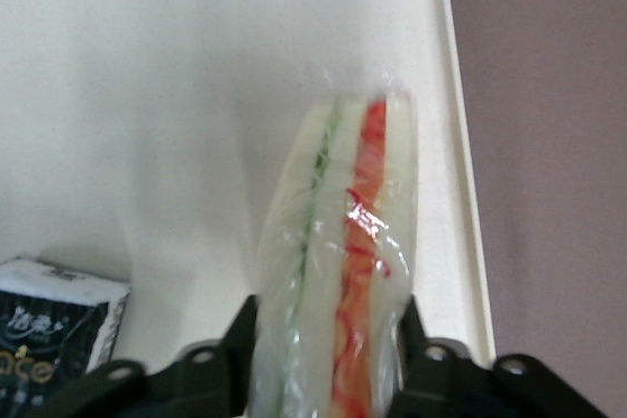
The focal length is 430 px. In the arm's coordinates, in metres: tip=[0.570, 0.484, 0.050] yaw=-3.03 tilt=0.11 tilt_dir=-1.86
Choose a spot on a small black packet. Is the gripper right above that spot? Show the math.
Small black packet: pixel (48, 336)
Where the gripper would land: (334, 312)
Error right in the image ≈ -0.118 m
Error up in the image ≈ -0.016 m
Image right, in the arm's axes = (cos(yaw), sin(yaw)) = (cos(-3.03), sin(-3.03)) = (-0.994, -0.111)
Image up, in the arm's axes = (-sin(yaw), cos(yaw)) = (0.111, -0.994)
Move = error right × image right + error up × image up = -0.118 × (-0.994, -0.111) + (-0.016) × (0.111, -0.994) = (0.116, 0.029) m
Goal = tip + move = (0.570, 0.484) + (0.116, 0.029) = (0.686, 0.513) m
Distance to move = √(0.116² + 0.029²) = 0.120 m
Lined up (within 0.02 m)? 0.120 ≥ 0.02, so no
